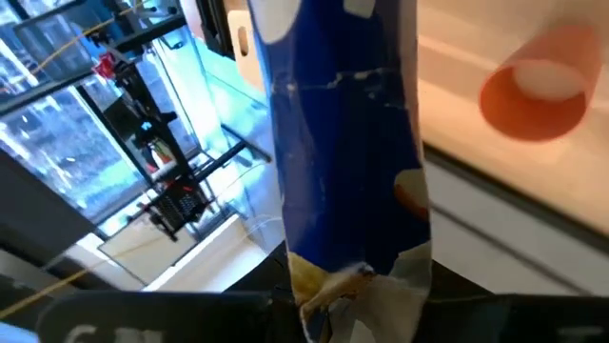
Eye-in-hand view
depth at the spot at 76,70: 2.85 m
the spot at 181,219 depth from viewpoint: 2.54 m
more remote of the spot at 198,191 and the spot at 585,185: the spot at 198,191
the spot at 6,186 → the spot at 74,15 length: 1.70 m
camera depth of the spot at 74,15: 2.64 m
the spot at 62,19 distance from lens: 2.64 m
